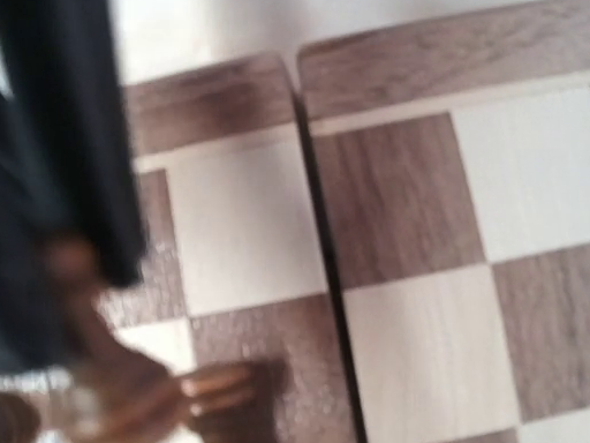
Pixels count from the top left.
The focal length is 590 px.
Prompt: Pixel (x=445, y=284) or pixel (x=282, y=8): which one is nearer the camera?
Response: pixel (x=445, y=284)

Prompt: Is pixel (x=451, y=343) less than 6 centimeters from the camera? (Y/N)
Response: N

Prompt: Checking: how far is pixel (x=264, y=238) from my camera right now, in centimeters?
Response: 11.3 centimeters

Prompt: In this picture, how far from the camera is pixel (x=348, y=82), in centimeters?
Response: 11.6 centimeters

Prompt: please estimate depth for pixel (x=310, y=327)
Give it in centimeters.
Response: 10.9 centimeters

